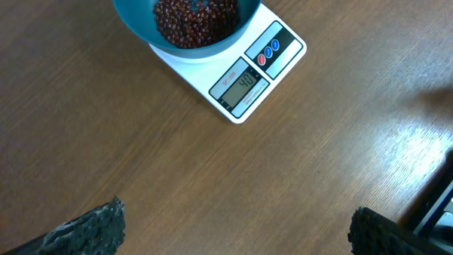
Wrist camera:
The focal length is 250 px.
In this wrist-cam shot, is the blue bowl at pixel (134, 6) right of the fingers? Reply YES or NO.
NO
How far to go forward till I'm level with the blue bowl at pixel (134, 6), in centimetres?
25.4 cm
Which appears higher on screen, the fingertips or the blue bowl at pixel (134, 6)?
the blue bowl at pixel (134, 6)
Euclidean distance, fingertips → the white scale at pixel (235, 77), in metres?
0.261 m
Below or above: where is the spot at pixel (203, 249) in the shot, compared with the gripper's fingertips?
below
